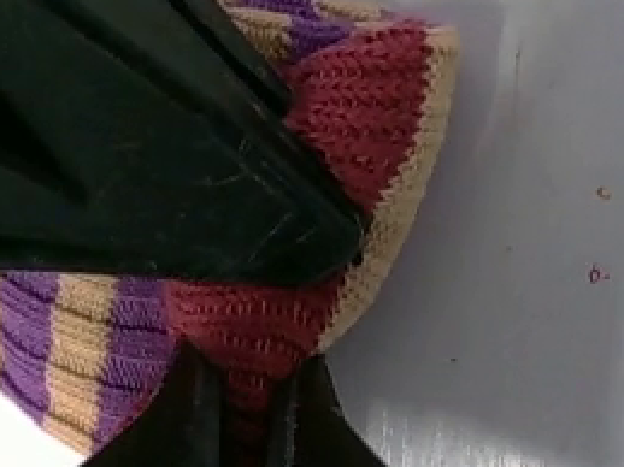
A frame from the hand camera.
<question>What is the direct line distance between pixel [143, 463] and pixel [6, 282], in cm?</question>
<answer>7.5</answer>
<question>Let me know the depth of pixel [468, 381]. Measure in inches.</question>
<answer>5.7</answer>
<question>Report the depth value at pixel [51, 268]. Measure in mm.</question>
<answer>121</answer>
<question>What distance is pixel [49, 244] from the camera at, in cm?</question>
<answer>11.9</answer>
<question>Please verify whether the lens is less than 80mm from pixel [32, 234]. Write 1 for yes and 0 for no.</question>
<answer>0</answer>
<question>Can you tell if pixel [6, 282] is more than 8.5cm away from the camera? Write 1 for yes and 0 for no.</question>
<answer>1</answer>
